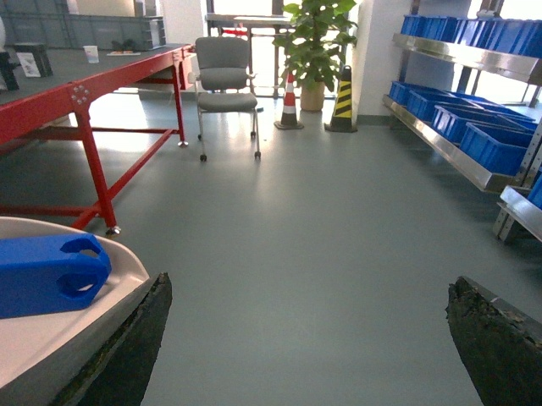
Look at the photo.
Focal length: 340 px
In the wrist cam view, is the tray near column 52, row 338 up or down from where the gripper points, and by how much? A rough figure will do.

0.13 m down

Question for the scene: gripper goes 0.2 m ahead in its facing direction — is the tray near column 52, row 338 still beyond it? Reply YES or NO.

NO

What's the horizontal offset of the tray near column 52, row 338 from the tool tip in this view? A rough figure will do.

0.17 m to the left

